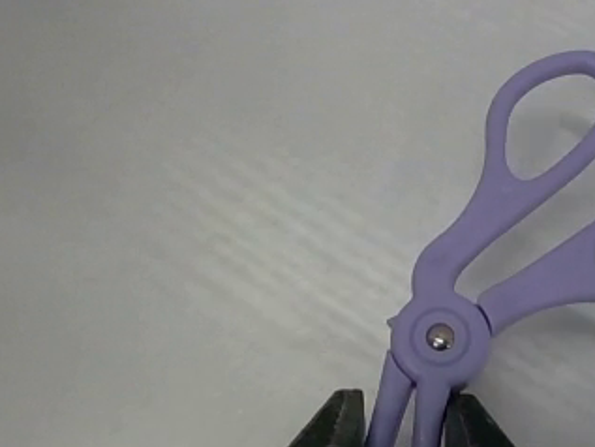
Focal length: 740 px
The segment joining the table at [92, 83] and point [457, 325] has a length of 12 cm.
The distance from the camera to the table at [92, 83] comes out to 21 cm.
Seen from the camera, point [457, 325] lies at a depth of 14 cm.
In camera coordinates, point [184, 339] has a depth of 19 cm.
The z-distance from the camera to point [421, 224] is 18 cm.
The camera is separated from point [83, 132] by 21 cm.
Between point [169, 222] and point [528, 402], the one more in the foreground is point [528, 402].
The z-distance from the camera to point [586, 154] is 15 cm.
